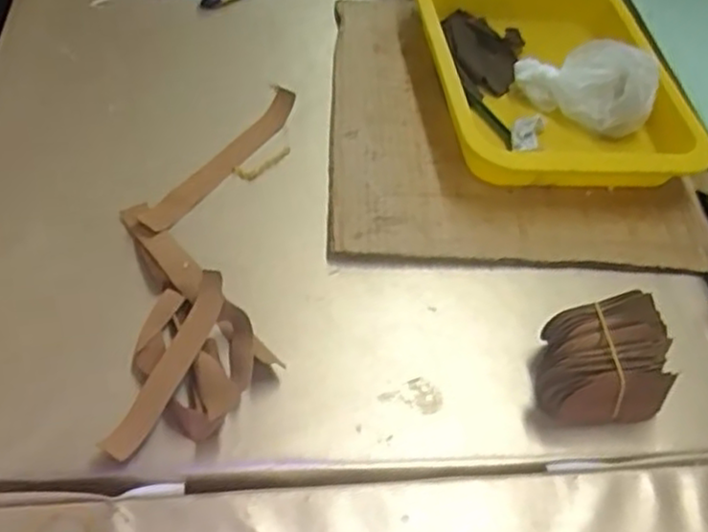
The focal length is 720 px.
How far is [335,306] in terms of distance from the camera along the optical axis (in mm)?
449

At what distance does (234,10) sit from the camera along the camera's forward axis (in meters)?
0.60

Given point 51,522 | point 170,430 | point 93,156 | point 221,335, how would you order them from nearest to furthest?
point 51,522 < point 170,430 < point 221,335 < point 93,156

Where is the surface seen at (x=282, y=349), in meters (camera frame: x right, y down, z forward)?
(-0.042, 0.049, 0.421)

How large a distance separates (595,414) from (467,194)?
17.8 cm

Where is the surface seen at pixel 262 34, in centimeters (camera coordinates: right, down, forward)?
(-7.4, -18.6, 57.4)

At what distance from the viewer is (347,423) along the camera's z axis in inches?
15.94

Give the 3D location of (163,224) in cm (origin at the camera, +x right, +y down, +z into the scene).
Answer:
(-12.4, -2.7, 46.8)

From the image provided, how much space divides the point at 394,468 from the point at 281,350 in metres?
0.09

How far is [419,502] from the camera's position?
379mm

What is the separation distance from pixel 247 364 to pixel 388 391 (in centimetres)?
8.3

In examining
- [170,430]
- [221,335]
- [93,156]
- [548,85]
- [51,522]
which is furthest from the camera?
[548,85]

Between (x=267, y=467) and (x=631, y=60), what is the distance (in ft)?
1.32

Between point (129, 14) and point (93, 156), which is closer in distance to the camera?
point (93, 156)

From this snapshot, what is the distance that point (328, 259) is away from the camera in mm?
467

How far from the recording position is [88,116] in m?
0.53

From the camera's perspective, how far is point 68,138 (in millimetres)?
513

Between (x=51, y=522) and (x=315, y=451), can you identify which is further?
(x=315, y=451)

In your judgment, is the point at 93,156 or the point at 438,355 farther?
the point at 93,156

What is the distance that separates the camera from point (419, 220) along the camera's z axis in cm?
49.1

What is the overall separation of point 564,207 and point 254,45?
270 millimetres

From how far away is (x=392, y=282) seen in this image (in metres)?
0.47

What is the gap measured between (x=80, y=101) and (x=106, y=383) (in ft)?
0.79
